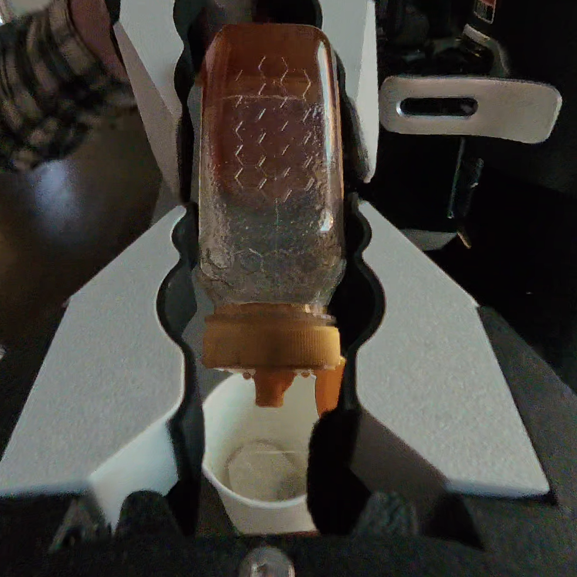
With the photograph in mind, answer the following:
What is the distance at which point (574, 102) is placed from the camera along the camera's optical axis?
272 mm

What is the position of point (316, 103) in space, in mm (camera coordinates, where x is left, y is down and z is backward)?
(-7, -52, -126)

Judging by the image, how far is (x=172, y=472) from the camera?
75 mm

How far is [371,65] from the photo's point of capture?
15.9cm

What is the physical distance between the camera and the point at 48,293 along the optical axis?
2.10 metres

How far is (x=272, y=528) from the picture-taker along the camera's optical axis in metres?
0.28

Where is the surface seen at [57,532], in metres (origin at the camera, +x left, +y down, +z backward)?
(0.028, 0.029, -0.058)

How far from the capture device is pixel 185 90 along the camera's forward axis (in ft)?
0.49

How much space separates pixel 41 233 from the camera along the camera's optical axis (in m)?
2.47

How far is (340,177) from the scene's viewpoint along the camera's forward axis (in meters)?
0.13

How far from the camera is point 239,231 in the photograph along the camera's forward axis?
0.393ft

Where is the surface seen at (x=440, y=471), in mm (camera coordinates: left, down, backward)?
(-20, 24, -67)
